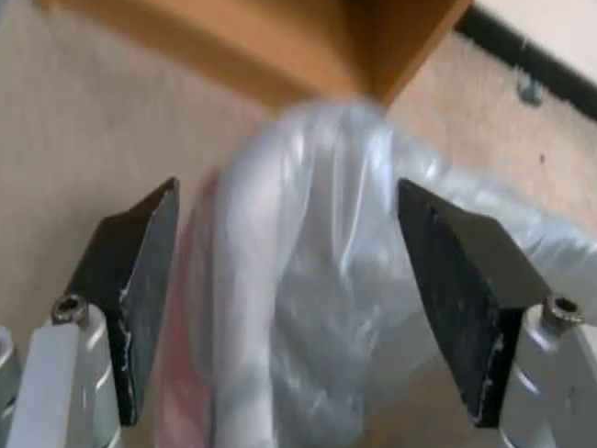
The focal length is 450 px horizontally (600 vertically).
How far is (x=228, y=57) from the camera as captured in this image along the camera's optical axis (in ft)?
1.674

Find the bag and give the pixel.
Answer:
(302, 276)

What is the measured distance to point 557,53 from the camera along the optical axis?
34.83 inches

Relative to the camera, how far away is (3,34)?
1.425 feet

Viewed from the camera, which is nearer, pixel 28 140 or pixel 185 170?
pixel 28 140

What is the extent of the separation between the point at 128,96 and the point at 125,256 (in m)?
0.428

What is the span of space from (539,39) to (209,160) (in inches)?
26.85

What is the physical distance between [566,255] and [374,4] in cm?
41.6

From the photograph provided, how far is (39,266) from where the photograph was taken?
1.246ft

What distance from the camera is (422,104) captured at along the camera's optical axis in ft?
2.418

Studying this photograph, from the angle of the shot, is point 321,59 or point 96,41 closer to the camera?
point 96,41

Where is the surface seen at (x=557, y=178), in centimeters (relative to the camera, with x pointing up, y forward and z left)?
(6.1, 84.9, -45.6)

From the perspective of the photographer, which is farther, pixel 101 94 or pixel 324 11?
pixel 324 11

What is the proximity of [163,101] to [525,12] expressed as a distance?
666mm

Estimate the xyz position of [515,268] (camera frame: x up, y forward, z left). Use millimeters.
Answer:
(-7, 100, -45)

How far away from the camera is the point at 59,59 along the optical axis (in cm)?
45.5

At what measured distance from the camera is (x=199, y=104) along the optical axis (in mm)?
521

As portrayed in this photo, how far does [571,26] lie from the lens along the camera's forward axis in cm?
84.0
